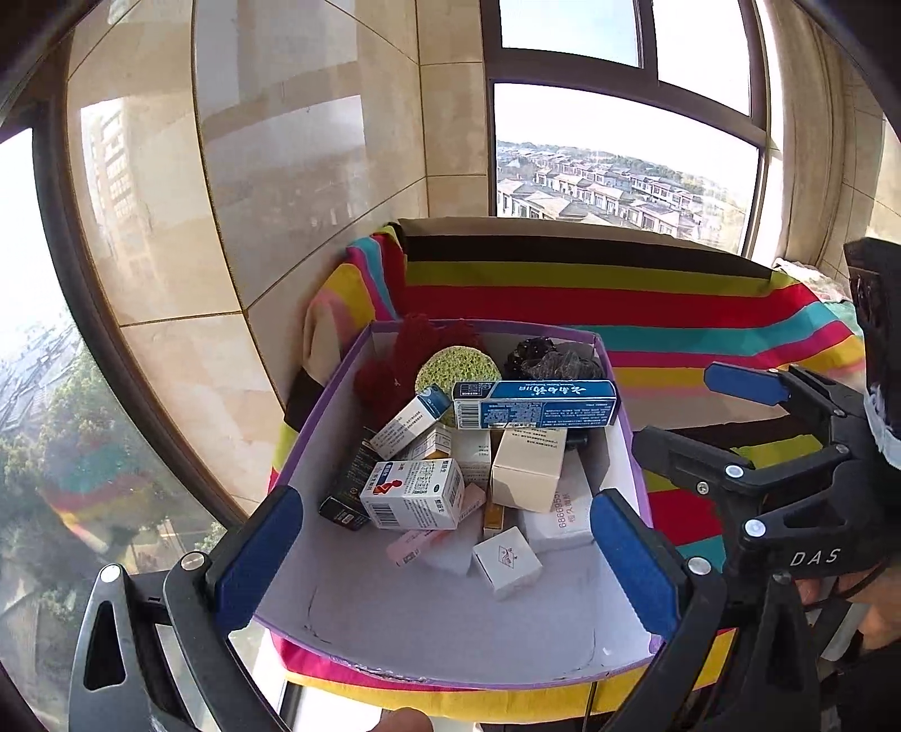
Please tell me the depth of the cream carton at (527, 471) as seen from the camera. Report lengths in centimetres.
It's about 23.1 centimetres away.

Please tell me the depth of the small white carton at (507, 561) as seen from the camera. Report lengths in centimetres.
Estimated at 21.8 centimetres.

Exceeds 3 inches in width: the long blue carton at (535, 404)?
nope

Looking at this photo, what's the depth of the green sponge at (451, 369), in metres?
Looks like 0.272 metres.

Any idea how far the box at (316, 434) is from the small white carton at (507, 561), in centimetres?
Roughly 16.5 centimetres in a straight line.

